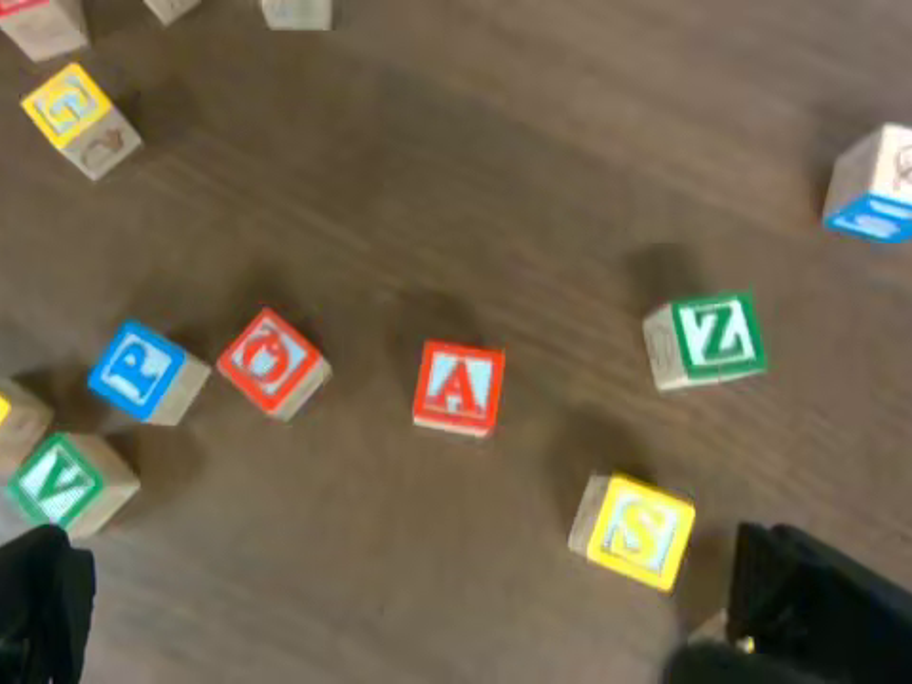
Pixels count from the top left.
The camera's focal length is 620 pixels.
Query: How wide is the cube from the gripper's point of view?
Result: Just about 3.1 centimetres.
